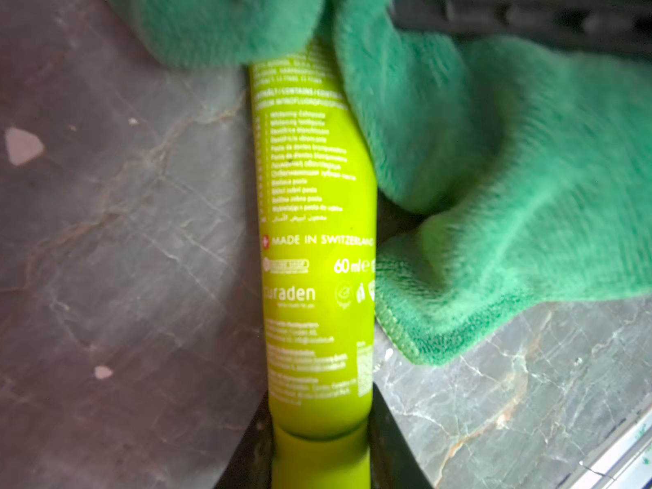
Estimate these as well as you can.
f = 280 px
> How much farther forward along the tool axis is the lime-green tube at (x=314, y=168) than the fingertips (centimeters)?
1.1 cm.
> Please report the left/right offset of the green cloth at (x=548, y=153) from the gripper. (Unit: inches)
Right by 2.1 in.
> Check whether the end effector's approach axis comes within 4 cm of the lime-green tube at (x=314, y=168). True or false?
False.
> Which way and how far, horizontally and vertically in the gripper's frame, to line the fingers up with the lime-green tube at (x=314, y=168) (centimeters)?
Left by 0.2 cm; up by 7.1 cm.
